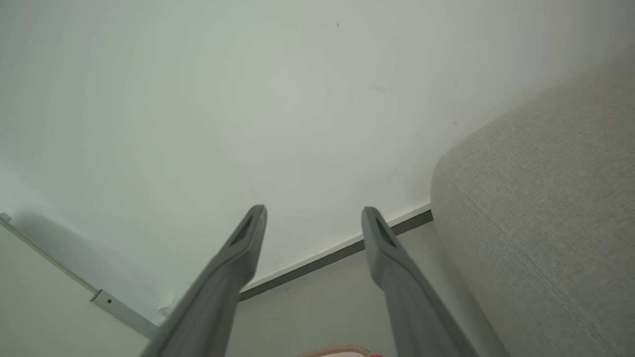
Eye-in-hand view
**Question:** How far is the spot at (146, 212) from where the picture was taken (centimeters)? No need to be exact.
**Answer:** 76 centimeters, roughly.

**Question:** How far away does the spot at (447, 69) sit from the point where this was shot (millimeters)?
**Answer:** I'd say 541 millimeters.

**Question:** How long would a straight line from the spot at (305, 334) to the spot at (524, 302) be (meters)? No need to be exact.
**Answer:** Estimated: 0.60 meters.

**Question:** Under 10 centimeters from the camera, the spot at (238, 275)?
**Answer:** yes

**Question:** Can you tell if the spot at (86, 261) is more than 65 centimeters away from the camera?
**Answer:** yes

